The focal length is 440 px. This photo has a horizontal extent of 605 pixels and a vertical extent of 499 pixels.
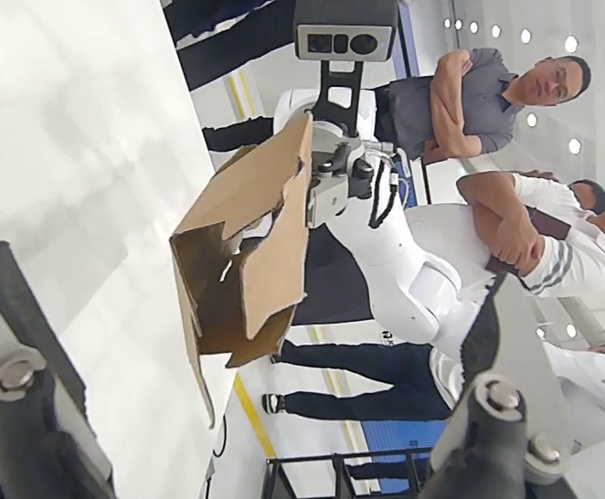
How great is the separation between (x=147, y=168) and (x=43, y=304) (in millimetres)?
244

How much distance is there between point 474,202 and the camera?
128.7cm

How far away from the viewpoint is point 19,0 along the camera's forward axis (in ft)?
1.140

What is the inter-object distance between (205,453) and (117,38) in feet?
1.710

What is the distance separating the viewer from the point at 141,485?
40.2 cm

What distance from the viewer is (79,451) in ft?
0.226

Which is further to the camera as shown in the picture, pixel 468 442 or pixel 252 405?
pixel 252 405

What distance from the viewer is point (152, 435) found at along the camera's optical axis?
1.427 feet

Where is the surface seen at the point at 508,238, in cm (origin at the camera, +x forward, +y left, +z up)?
(113.6, -52.0, 2.9)

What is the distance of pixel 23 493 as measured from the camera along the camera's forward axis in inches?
2.34

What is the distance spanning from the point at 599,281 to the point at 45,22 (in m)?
1.297

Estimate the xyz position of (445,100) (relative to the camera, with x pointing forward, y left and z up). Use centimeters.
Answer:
(150.0, -47.9, 50.1)

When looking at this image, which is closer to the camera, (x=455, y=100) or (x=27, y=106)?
(x=27, y=106)

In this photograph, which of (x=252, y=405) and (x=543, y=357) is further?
(x=252, y=405)

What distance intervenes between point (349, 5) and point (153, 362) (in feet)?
1.260

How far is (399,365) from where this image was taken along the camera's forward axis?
219.5 centimetres

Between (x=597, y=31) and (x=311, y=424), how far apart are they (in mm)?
4533

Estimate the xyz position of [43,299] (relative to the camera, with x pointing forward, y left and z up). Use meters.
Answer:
(0.322, 0.200, -0.038)

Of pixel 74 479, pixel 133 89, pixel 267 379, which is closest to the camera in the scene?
pixel 74 479

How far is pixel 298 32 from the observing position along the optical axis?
28.5 centimetres

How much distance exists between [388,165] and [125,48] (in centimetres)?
35.6

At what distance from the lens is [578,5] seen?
4.462 m

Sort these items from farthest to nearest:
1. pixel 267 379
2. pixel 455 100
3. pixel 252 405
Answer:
pixel 267 379 → pixel 252 405 → pixel 455 100
